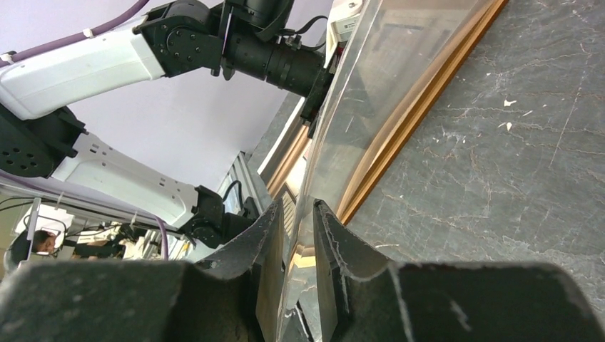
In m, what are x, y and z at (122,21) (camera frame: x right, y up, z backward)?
(-0.196, 0.165, -0.336)

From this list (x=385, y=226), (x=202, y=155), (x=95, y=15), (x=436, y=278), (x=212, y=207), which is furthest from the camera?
(x=202, y=155)

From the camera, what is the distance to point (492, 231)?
26.5cm

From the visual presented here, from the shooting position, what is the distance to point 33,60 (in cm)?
32.3

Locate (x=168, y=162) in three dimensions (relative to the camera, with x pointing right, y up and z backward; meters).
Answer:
(-0.354, 0.027, -0.819)

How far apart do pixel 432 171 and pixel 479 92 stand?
95 millimetres

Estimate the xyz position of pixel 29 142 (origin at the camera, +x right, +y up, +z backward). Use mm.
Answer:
(-316, 34, -356)

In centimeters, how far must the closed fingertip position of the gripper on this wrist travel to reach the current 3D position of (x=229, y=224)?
44.8

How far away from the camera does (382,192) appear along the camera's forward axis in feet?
1.26

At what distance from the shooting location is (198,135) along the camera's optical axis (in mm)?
814

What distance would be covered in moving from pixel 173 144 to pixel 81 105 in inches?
8.39

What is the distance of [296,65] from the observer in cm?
34.4

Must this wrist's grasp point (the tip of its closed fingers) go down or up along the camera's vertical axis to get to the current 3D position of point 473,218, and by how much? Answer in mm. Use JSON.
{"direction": "down", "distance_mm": 26}

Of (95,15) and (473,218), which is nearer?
(473,218)

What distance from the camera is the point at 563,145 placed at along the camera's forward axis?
0.24 m

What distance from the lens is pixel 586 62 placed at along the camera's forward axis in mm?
252

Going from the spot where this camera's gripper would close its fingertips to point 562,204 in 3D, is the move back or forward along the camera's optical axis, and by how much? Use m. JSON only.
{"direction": "forward", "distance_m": 0.082}

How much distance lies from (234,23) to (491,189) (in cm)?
30.0

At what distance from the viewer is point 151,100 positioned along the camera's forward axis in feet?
2.42

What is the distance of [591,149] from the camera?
0.23 m

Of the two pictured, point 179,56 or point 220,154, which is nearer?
point 179,56

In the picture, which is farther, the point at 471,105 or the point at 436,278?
the point at 471,105

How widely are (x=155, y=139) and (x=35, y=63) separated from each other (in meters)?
0.47

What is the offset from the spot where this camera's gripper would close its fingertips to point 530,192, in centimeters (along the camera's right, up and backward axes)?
(19.1, 0.0, -10.3)

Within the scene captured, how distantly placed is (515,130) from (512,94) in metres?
0.04

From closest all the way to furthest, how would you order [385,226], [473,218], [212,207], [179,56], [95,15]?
[473,218], [179,56], [385,226], [212,207], [95,15]

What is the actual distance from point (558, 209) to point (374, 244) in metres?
0.18
